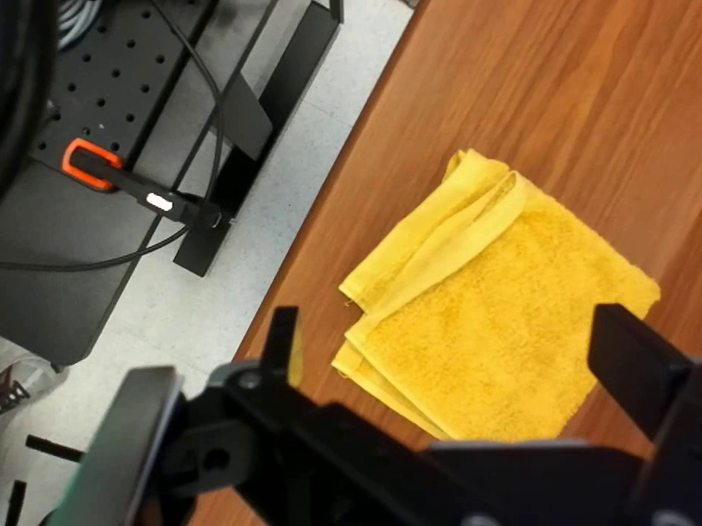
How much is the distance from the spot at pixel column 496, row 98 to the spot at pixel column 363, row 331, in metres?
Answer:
Around 0.186 metres.
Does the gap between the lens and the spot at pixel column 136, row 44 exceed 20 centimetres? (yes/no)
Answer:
Yes.
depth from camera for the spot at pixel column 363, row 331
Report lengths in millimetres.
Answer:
Around 373 millimetres.
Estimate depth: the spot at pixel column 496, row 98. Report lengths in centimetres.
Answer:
Around 37.2 centimetres.
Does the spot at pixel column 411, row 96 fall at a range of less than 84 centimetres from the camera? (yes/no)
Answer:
Yes.
